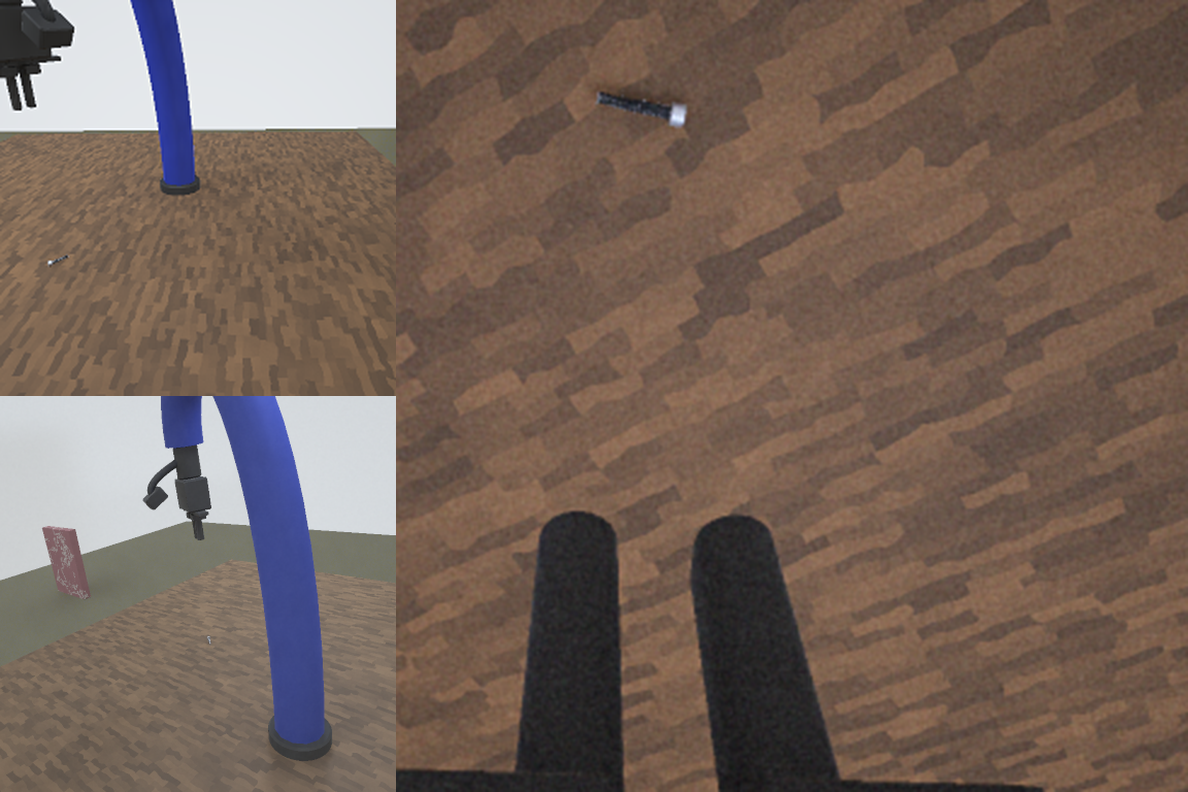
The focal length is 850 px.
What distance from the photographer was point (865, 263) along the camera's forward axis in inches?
13.79

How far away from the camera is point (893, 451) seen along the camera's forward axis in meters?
0.399

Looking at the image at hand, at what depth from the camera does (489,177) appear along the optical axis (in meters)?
0.304

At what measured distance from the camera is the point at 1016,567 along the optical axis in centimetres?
44.8

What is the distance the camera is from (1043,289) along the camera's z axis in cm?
37.1

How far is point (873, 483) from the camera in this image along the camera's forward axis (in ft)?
1.335
